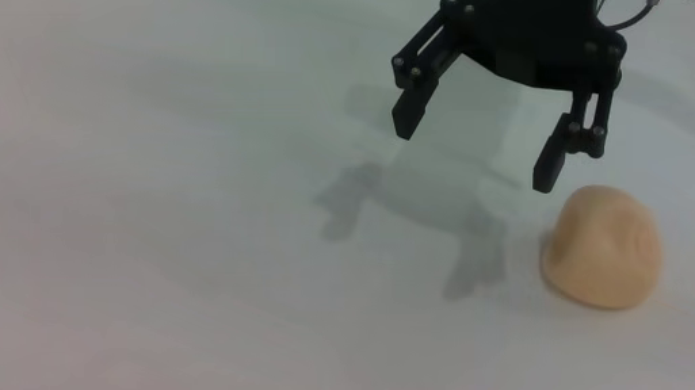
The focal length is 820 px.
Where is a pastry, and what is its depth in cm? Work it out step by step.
Position in the image: (604, 248)
Endpoints: (574, 300), (638, 201)
Size in the image = √((638 - 574)² + (300 - 201)²) = 118 px
Physical size ≈ 5.9 cm
Distance = focal length · physical size / size in the image = 820 · 5.9 / 118 = 41.0 cm
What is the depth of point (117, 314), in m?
0.343
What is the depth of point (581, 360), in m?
0.370
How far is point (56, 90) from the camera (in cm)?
48.2
